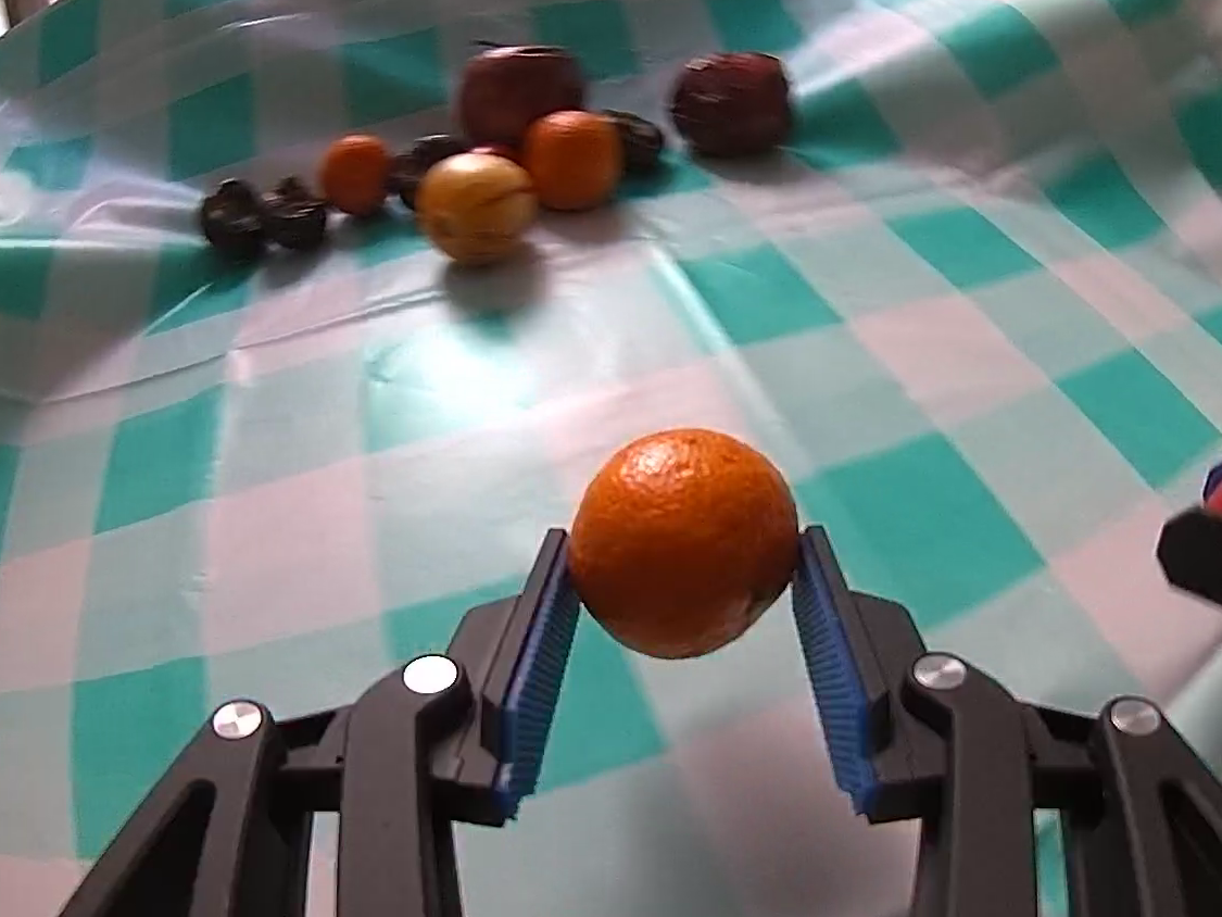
- If the orange at (689, 529) shifted slightly right in the frame, would the horizontal distance between the orange at (689, 529) and the dark wrinkled fruit at (230, 220) shrink?
- no
- If the dark wrinkled fruit at (230, 220) tows the orange at (689, 529) behind it, which way is the pair heading in the image, left or right?
- left
- With only the camera's flash as light, would the brown fruit at (507, 87) receive more flash light than the orange at (689, 529)?
- no
- For a loop over y counting up from 0 in top-left-origin pixel coordinates, which is reached first, the dark wrinkled fruit at (230, 220) or the orange at (689, 529)?
- the dark wrinkled fruit
- Does the orange at (689, 529) fail to be nearer the camera than the dark wrinkled fruit at (230, 220)?
- no
